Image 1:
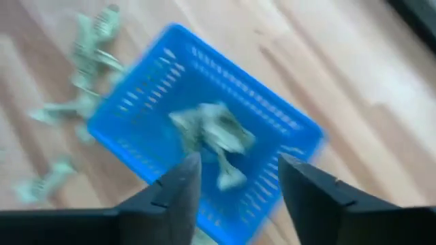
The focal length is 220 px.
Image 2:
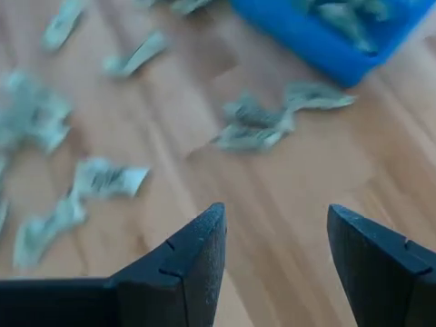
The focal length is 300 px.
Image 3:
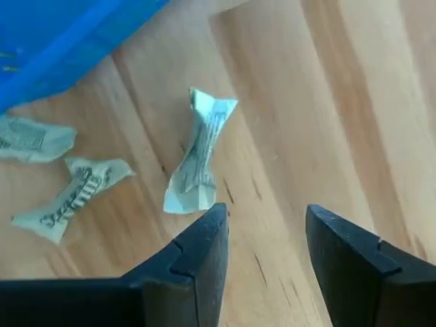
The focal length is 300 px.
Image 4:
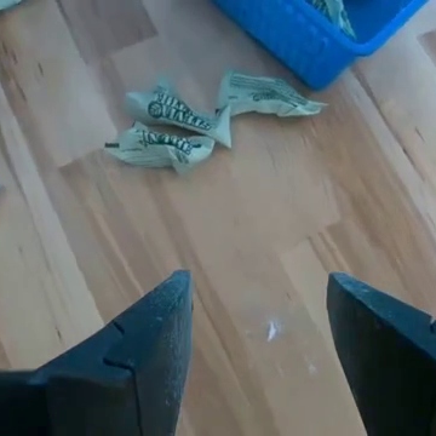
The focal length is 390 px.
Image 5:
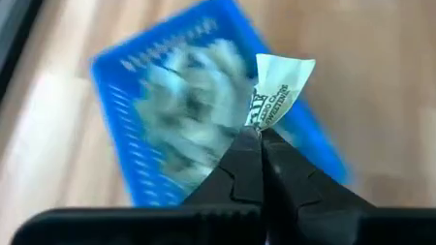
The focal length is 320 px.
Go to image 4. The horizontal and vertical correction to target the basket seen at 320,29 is thirty-one millimetres to the right and seventy-four millimetres up.
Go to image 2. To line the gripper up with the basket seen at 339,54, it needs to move fifty-one millimetres to the right.
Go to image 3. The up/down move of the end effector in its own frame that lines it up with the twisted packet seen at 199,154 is twelve millimetres up.
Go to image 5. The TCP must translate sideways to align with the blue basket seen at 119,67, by ninety-three millimetres to the left.
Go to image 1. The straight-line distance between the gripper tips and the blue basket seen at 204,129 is ninety-four millimetres.
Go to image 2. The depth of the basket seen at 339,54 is two hundred ten millimetres.
